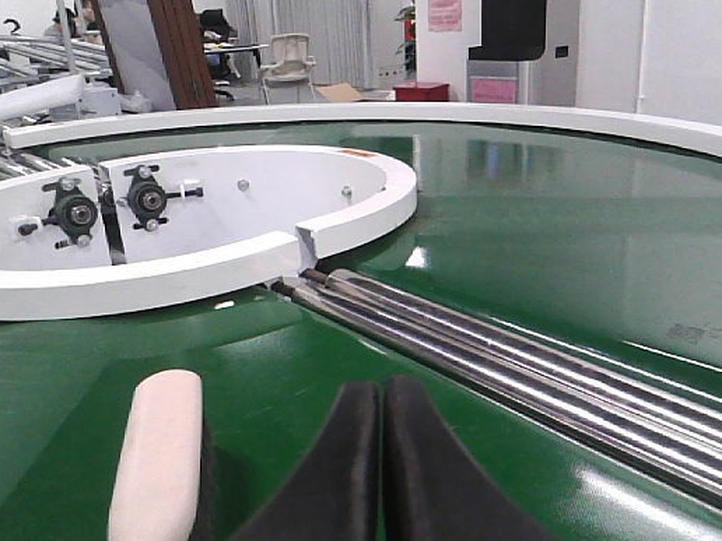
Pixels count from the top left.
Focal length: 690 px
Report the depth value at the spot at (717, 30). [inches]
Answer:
Somewhere near 121.3 in.
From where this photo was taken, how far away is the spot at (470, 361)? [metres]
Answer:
0.517 m, roughly.
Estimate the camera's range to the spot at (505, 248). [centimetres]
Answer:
The depth is 74.1 cm.
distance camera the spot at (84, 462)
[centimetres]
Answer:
Estimated at 42.9 cm.
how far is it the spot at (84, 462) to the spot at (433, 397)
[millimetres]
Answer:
Estimated: 223 mm.
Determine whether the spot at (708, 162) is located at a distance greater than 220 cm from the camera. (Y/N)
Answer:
N.
